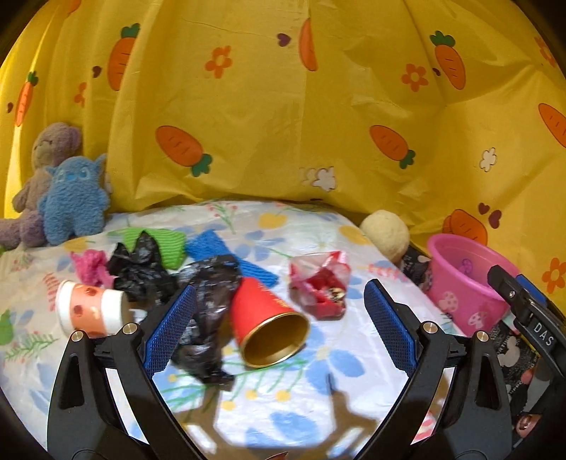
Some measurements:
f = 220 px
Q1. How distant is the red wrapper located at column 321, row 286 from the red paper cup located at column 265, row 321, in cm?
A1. 10.9 cm

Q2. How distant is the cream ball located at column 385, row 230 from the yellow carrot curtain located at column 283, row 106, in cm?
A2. 36.0 cm

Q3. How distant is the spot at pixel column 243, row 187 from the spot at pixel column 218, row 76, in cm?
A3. 27.8 cm

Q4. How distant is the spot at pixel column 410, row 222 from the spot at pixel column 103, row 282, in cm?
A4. 79.2 cm

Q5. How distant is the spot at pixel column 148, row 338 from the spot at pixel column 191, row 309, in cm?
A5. 4.0 cm

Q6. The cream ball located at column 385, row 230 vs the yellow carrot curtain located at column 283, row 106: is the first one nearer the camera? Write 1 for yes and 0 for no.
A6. 0

